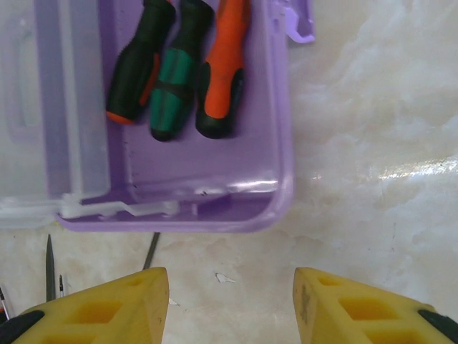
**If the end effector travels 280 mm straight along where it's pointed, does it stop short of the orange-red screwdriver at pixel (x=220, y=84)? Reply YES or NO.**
NO

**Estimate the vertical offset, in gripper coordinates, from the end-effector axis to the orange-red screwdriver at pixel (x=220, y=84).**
47 mm up

